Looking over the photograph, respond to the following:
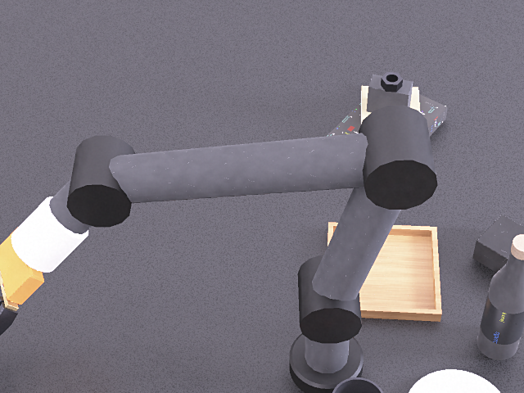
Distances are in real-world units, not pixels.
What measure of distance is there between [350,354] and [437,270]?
0.722 feet

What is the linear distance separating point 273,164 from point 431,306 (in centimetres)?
48.3

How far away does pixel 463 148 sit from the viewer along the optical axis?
174.4cm

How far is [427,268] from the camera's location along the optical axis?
155.8 centimetres

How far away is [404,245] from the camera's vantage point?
5.223 ft

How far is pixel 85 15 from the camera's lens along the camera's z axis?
2.03 metres

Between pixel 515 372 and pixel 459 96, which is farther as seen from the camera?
pixel 459 96

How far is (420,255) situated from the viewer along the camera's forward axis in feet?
5.17

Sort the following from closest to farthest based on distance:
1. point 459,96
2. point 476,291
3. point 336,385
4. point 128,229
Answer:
point 336,385 < point 476,291 < point 128,229 < point 459,96

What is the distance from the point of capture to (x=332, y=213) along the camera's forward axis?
1.65m

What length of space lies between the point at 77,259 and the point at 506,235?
2.247 feet

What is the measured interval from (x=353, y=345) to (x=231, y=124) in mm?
542

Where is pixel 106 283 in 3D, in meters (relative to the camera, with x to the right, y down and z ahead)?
(-0.246, 0.138, 1.555)

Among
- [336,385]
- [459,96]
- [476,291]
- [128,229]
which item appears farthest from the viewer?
[459,96]

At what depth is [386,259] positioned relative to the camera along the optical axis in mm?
1573

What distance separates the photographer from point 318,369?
1.39 m

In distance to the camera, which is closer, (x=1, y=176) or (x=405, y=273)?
(x=405, y=273)

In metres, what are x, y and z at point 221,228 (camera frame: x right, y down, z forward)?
(-0.067, 0.053, 1.628)

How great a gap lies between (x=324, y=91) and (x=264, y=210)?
0.32 metres

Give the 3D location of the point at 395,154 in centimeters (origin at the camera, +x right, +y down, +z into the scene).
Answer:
(14.5, -4.6, 106.7)

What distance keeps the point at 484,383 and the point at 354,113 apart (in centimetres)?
57.4

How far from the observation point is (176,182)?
47.20 inches

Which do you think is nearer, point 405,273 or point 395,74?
point 405,273
